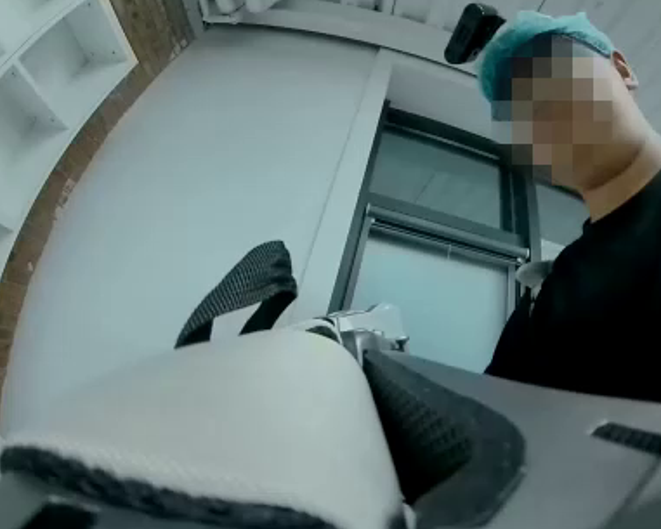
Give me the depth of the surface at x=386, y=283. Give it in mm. It's roughly 1125 mm from the lens.
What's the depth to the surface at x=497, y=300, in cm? 113.7 cm or so.
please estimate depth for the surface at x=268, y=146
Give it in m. About 0.928 m from the camera.
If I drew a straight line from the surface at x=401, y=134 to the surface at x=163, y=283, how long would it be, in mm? Close to 1503 mm.
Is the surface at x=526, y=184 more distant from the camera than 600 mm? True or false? True.
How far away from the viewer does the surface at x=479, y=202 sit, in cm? I'd say 141.5 cm.
